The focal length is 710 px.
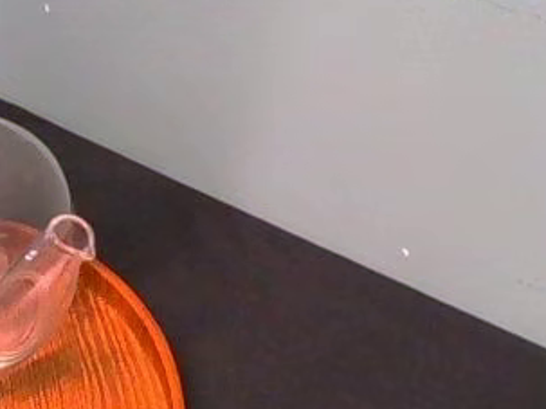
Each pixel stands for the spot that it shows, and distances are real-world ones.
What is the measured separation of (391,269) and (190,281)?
0.112m

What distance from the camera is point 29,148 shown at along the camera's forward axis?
29.8 cm

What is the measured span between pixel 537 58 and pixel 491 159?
5.0 centimetres

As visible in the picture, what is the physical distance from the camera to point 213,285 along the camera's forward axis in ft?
1.192

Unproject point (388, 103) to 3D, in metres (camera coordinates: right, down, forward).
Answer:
(0.059, -0.050, 0.367)

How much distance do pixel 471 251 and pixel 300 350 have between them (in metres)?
0.106

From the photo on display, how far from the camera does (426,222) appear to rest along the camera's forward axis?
372 millimetres

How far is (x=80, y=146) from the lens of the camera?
0.507 metres

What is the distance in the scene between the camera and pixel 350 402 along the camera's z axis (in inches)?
11.50

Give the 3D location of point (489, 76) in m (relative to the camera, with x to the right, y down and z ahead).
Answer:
(0.099, -0.058, 0.332)

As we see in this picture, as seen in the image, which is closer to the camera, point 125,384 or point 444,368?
point 125,384

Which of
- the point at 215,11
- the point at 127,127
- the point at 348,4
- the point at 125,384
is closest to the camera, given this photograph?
the point at 125,384

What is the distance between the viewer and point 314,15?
1.247 ft

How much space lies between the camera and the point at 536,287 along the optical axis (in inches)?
13.53

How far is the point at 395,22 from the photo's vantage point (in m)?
0.354

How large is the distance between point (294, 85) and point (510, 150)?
12.5 cm

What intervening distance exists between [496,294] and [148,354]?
0.178 m

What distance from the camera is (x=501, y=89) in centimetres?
33.0

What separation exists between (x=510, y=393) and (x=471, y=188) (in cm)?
10.2

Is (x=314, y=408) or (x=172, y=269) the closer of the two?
(x=314, y=408)

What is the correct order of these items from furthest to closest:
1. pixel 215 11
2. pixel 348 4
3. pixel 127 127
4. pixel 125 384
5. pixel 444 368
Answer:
pixel 127 127, pixel 215 11, pixel 348 4, pixel 444 368, pixel 125 384

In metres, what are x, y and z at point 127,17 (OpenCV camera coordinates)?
(-0.092, -0.117, 0.465)

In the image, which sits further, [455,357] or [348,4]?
[348,4]
